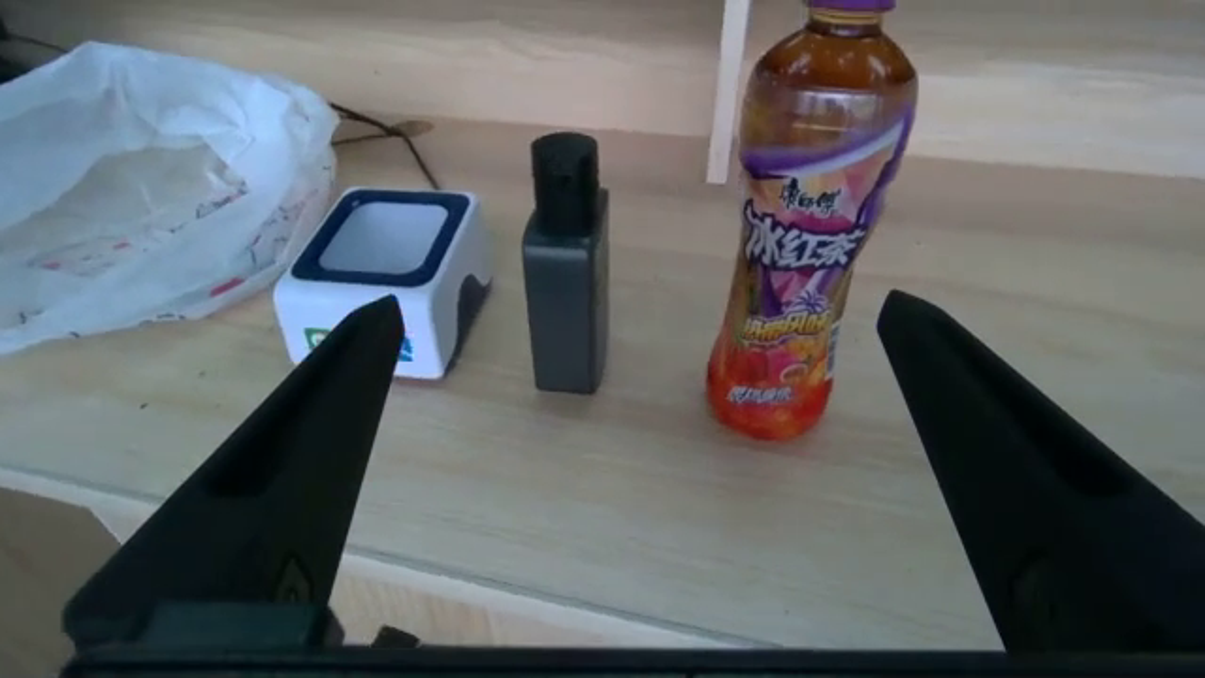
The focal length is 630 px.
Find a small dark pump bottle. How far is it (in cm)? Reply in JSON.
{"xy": [563, 264], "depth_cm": 29.0}
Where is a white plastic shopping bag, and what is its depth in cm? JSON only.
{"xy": [140, 179], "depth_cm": 56.5}
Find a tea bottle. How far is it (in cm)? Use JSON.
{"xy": [810, 223], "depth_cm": 23.9}
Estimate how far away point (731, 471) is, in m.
0.31
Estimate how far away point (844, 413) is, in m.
0.34
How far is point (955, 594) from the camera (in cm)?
26.1
